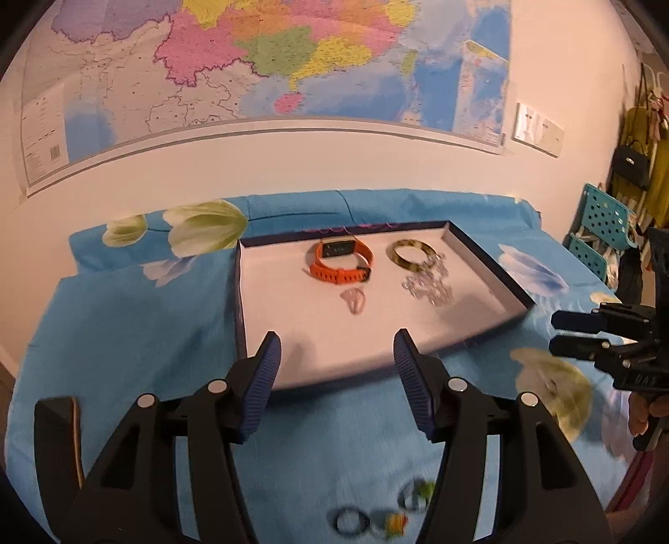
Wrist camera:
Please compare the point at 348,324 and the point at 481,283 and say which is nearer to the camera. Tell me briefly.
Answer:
The point at 348,324 sits closer.
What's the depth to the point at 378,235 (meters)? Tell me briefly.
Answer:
That's 0.331 m.
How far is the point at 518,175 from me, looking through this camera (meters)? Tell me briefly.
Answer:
Roughly 0.466 m.
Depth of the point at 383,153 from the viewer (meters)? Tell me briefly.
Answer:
Its depth is about 0.365 m.
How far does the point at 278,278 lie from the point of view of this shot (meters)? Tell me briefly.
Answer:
I'd say 0.273 m.
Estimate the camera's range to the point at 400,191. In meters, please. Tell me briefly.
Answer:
Maybe 0.404 m.
